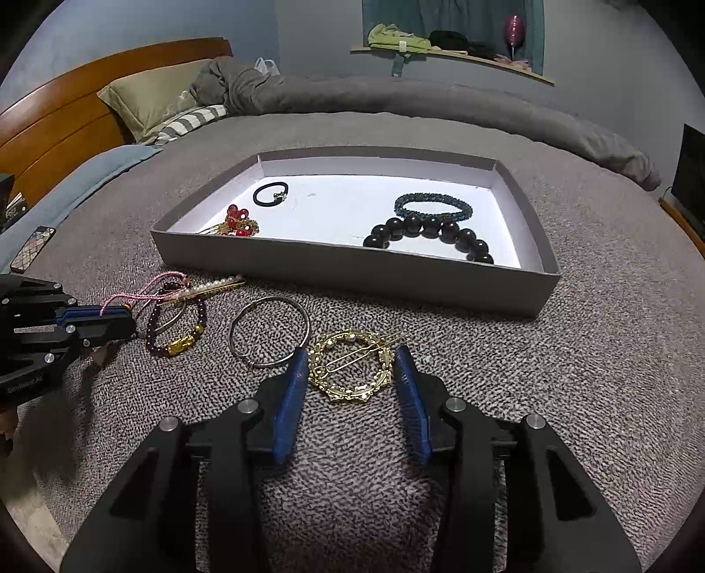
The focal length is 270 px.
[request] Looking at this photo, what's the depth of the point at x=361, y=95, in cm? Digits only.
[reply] 62.9
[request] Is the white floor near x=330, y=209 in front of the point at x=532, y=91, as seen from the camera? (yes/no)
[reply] yes
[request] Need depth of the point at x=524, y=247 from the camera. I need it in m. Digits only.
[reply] 0.163
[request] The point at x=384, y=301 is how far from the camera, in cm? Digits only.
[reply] 15.1
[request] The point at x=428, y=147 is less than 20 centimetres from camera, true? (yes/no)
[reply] no
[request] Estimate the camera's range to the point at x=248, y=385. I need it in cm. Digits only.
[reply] 11.6
